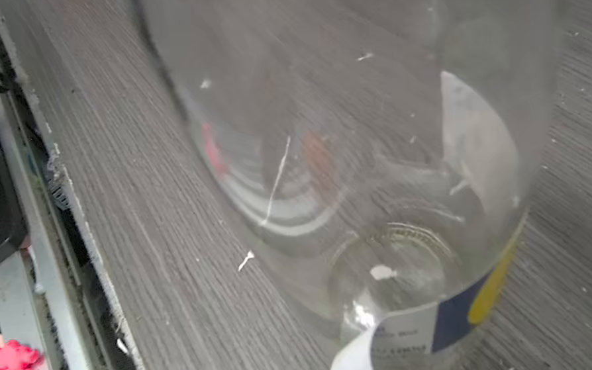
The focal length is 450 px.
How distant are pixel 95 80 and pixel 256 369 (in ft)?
0.84

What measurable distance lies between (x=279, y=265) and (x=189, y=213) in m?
0.07

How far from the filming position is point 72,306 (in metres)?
0.24

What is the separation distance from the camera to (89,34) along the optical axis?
0.39 metres

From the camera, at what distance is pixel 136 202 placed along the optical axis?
0.27m

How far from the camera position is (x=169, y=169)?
10.84 inches

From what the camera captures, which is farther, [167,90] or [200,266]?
[167,90]

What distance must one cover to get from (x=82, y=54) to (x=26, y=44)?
84 mm

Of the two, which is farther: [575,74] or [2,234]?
[2,234]

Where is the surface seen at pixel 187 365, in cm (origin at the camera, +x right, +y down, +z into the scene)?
(-5.1, 7.8, 20.9)

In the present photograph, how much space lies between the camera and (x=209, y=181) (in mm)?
258

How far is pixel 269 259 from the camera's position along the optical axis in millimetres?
222

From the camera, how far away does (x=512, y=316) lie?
17.9 centimetres

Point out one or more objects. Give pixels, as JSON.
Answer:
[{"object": "clear glass bottle", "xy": [336, 46]}]

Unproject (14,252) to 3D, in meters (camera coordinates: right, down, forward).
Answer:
(-0.174, 0.038, 0.275)

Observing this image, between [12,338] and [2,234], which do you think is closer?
[12,338]

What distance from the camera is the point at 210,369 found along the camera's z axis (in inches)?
8.06

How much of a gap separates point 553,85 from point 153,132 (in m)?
0.24
